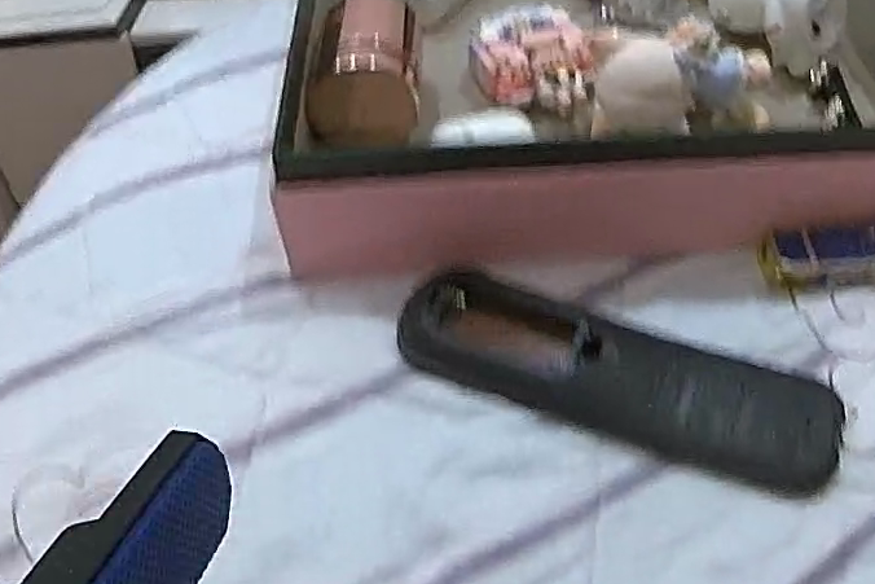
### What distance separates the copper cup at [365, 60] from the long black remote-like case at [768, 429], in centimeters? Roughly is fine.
Around 20 cm.

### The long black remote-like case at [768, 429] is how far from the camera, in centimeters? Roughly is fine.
It's 24 cm away.

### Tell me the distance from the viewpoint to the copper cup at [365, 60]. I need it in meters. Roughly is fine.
The camera is 0.29 m from the copper cup at [365, 60].

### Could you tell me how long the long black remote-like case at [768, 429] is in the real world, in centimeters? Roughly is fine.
15 cm end to end.

